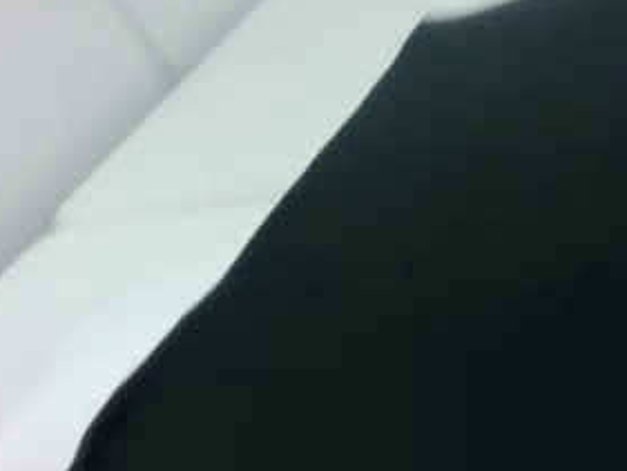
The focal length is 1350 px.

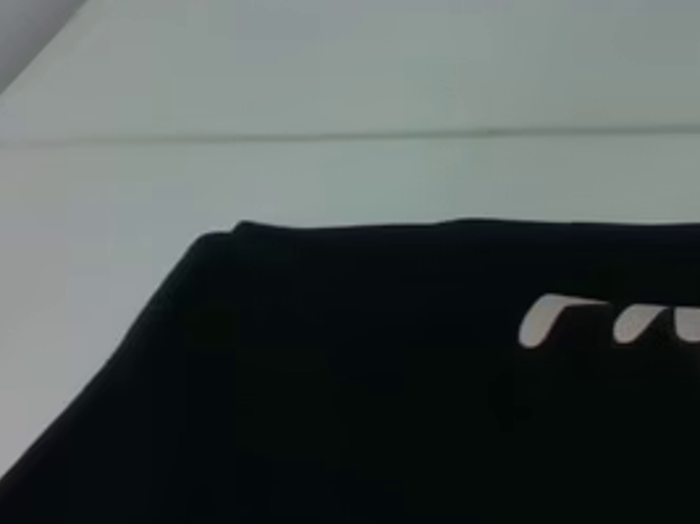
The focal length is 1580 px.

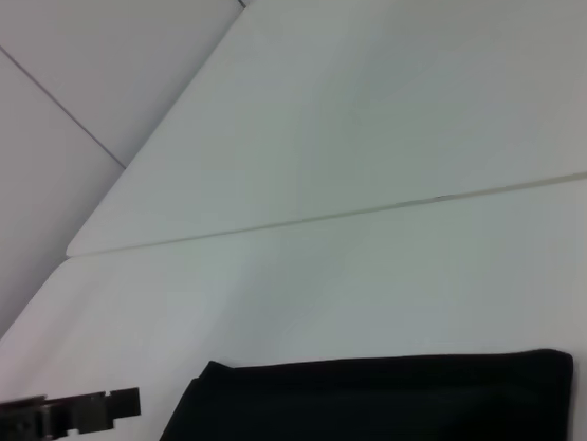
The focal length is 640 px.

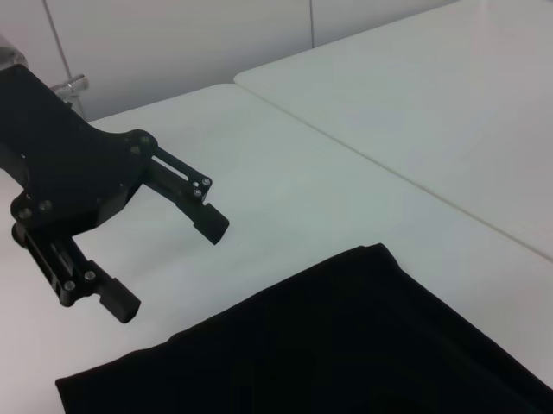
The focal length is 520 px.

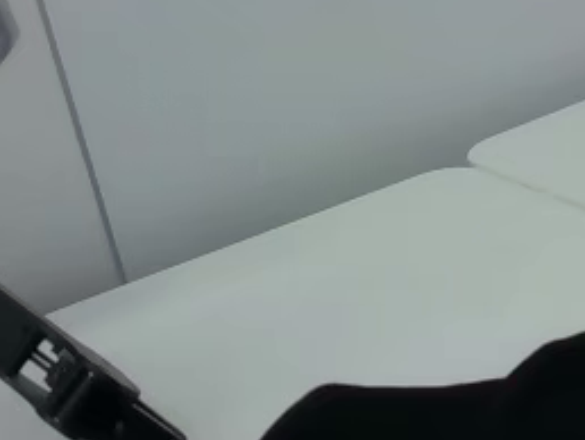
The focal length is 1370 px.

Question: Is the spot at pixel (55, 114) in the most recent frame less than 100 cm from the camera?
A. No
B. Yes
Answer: B. Yes

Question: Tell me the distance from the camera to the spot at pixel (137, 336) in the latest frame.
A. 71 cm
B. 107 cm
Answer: A. 71 cm

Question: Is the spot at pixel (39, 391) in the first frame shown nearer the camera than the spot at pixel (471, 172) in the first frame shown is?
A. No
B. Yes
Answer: A. No

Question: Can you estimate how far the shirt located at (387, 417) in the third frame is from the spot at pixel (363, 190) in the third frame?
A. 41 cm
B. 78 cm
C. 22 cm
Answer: C. 22 cm

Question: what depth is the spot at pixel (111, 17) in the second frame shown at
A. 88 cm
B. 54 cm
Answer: A. 88 cm

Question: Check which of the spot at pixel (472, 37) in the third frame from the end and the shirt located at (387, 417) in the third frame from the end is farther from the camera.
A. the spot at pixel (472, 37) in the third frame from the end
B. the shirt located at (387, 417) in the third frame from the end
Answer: A. the spot at pixel (472, 37) in the third frame from the end

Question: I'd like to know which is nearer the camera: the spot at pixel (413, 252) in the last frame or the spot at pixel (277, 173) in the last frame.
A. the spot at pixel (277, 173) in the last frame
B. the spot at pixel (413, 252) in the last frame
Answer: B. the spot at pixel (413, 252) in the last frame

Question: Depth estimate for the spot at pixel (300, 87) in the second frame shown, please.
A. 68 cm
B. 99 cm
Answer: A. 68 cm

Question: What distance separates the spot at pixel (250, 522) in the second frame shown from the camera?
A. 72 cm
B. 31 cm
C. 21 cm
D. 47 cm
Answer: D. 47 cm

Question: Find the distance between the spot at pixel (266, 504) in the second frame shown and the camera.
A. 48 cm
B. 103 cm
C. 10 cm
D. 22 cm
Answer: A. 48 cm

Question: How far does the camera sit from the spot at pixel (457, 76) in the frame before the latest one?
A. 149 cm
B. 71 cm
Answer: B. 71 cm

